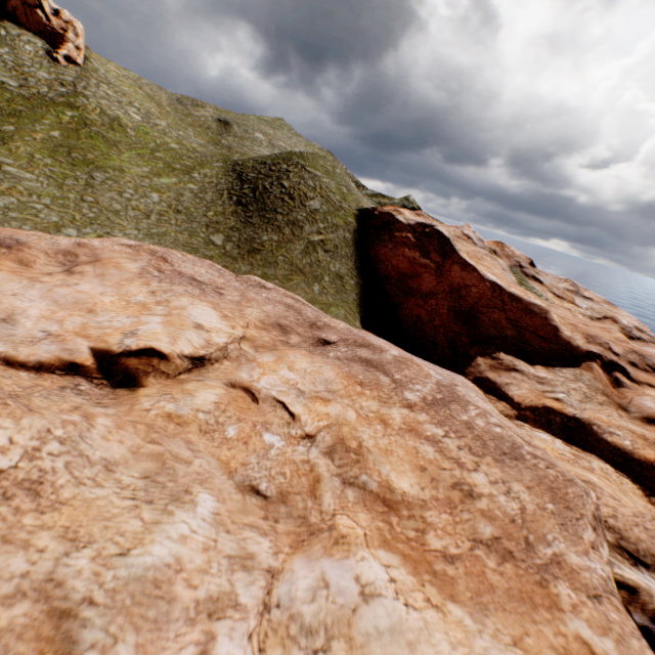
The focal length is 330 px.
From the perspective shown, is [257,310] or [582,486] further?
[257,310]

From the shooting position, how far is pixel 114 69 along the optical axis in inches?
2046

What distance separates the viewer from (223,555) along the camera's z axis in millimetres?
9336

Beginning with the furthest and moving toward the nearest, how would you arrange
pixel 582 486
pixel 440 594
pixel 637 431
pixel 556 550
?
pixel 637 431
pixel 582 486
pixel 556 550
pixel 440 594

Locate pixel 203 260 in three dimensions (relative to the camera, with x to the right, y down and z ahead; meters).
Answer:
(-9.46, -5.10, 24.91)

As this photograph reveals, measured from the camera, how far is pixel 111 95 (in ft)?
140

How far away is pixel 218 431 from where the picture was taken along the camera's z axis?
43.9 feet

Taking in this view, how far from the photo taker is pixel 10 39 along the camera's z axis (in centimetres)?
3969

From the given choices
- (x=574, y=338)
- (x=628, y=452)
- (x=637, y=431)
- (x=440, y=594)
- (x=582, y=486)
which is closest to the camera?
(x=440, y=594)

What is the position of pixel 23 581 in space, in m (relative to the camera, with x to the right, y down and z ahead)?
(-6.61, 5.52, 7.11)

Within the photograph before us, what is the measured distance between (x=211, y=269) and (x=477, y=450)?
2029 centimetres

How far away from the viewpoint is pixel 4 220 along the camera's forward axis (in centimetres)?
2122

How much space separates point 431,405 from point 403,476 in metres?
4.39

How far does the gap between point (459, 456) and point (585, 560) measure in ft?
15.6

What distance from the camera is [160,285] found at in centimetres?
2003

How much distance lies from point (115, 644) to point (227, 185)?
115 ft

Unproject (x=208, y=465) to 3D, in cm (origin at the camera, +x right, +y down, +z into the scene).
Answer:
(-431, 497, 1183)

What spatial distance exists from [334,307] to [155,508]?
20690 mm

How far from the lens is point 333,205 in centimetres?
3491

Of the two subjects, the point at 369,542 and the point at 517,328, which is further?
the point at 517,328

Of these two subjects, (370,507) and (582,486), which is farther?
(582,486)

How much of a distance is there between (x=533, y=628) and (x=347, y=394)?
393 inches

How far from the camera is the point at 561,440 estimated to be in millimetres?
21500
